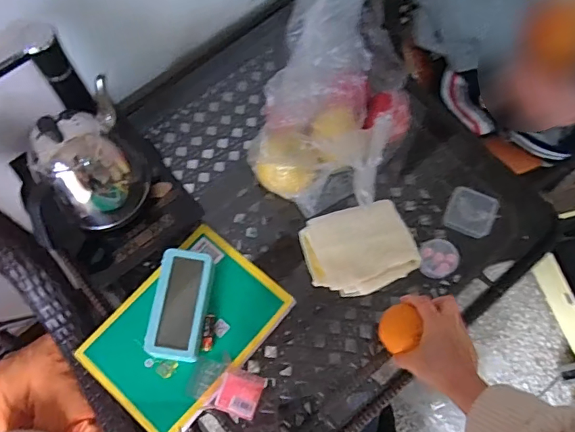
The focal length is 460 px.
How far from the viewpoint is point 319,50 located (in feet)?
1.92

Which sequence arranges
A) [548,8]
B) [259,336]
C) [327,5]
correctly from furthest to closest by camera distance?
[548,8]
[259,336]
[327,5]

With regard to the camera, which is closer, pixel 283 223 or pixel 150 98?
pixel 283 223

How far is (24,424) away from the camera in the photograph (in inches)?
30.96

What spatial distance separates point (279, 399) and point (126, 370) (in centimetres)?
21.9

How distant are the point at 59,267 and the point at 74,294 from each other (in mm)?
48

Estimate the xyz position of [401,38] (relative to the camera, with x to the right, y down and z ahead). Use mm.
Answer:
(251, -387, 1088)

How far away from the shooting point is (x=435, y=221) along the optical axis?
0.73 m

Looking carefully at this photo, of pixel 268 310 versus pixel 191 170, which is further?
pixel 191 170

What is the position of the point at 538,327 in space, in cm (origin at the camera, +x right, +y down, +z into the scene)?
(71.4, 32.4, 131.0)

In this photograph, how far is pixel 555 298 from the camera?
50.07 inches

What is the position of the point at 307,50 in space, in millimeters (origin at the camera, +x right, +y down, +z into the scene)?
(23, -199, 596)

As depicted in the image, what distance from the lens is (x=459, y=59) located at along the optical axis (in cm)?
103.1

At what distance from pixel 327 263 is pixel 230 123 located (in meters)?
0.31

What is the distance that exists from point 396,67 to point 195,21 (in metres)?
0.37

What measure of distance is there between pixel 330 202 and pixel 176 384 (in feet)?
1.15

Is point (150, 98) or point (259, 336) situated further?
point (150, 98)

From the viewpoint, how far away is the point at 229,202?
0.76 metres

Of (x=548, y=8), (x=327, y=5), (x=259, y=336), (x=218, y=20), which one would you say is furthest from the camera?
(x=548, y=8)

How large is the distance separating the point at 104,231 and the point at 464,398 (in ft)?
1.74

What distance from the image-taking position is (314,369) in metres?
0.65

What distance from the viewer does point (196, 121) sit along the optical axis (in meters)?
0.81

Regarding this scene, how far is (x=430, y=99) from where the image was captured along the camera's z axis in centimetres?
109.7
